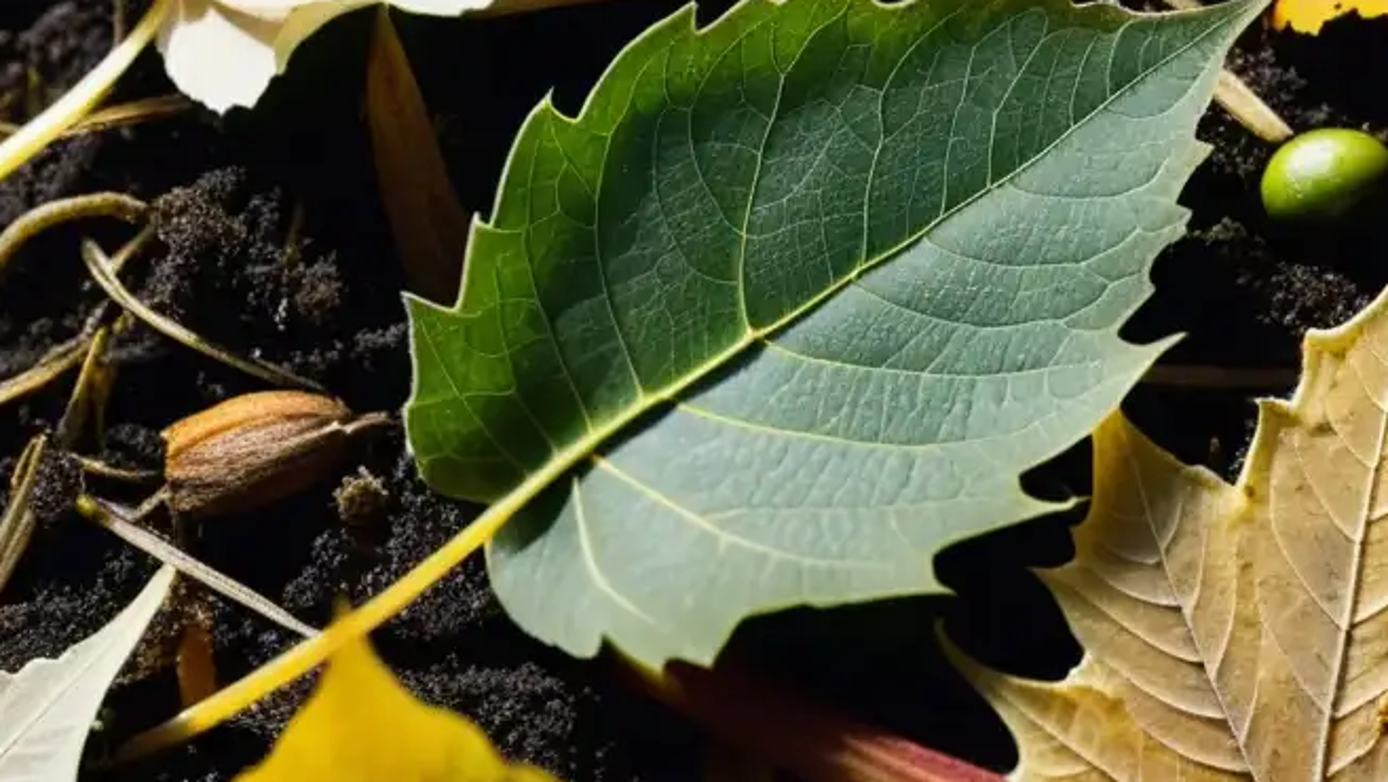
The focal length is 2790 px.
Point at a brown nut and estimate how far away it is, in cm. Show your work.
Pixel: (256, 449)
Endpoints: (165, 474), (383, 415)
Size in the image = sqrt((383 - 165)^2 + (474 - 415)^2) = 226 px
True size ≈ 2.0 cm
Depth = focal length * true size / size in the image = 2790 * 2.0 / 226 = 24.7 cm
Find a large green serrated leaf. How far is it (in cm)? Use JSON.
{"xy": [805, 301], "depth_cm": 23.6}
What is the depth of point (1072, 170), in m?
0.231
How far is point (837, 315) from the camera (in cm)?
23.5
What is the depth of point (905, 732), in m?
0.244
